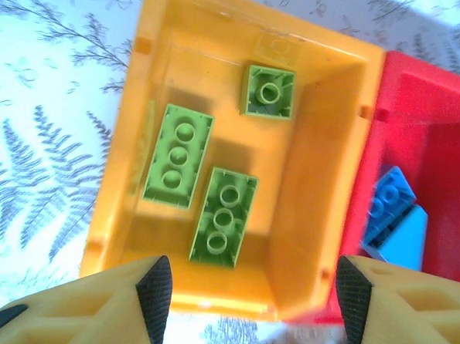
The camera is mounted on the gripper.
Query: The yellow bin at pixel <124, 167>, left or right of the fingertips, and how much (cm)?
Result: 5.6 cm left.
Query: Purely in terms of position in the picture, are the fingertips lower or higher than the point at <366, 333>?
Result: Higher.
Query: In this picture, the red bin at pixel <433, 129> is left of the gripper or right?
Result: Right.
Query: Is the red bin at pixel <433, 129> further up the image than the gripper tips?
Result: Yes.
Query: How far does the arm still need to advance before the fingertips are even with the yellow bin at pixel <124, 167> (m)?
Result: About 0.045 m.
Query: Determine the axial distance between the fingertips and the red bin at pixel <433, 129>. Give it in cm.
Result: About 16.6 cm.
